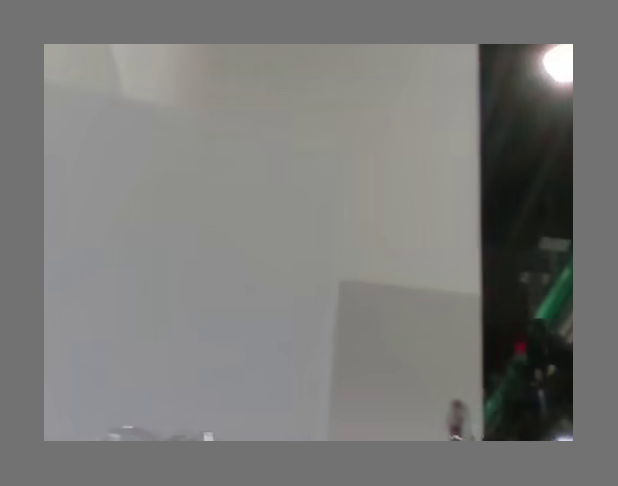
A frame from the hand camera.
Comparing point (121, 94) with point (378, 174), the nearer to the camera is point (121, 94).
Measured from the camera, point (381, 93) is 2.7 meters away.
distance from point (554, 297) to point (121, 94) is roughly 5.0 meters
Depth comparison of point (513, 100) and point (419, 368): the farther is point (513, 100).
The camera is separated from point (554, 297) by 6.2 meters.
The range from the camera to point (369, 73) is 2.8 meters.
